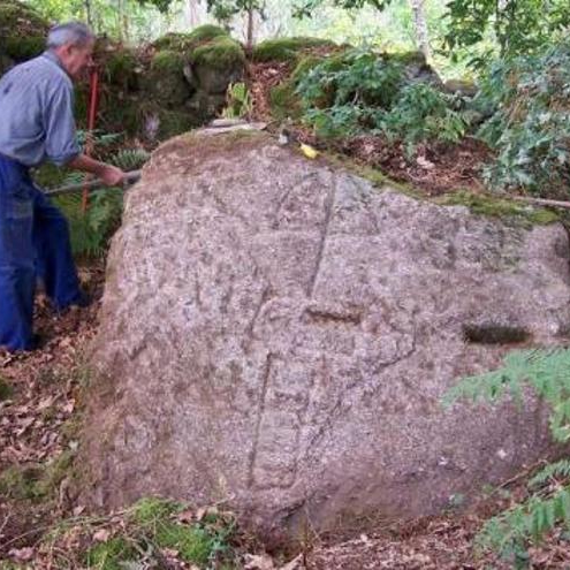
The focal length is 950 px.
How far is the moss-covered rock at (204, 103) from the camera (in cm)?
769.9
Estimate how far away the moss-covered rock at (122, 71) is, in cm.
771.5
